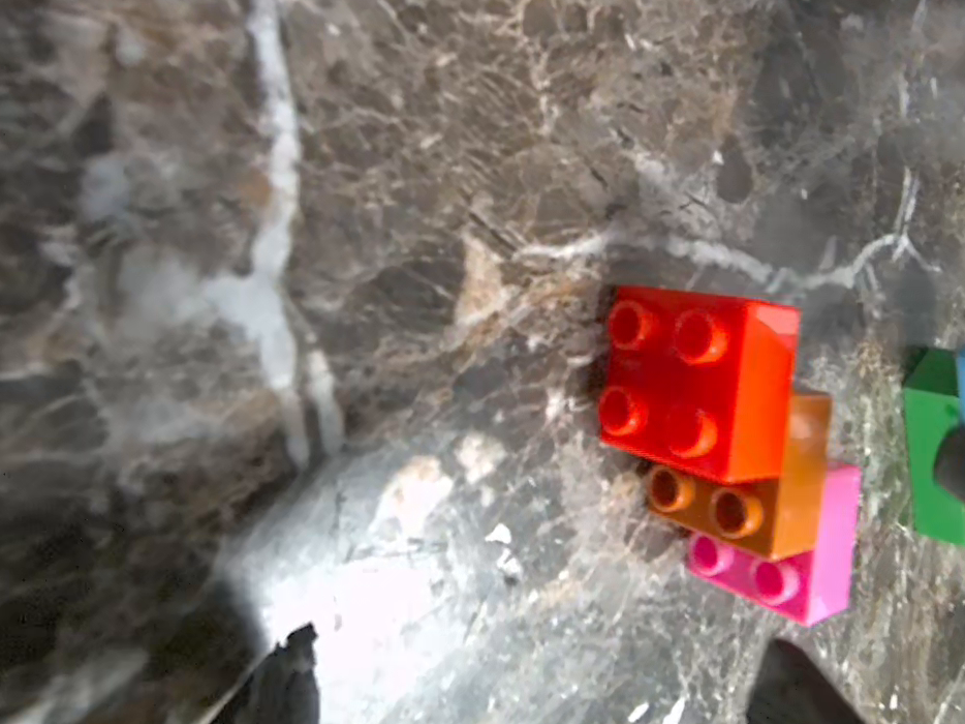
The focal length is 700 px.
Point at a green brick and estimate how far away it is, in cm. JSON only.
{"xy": [934, 381], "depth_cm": 26.4}
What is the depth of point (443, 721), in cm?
12.5
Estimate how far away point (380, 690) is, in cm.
11.6
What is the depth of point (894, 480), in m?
0.266
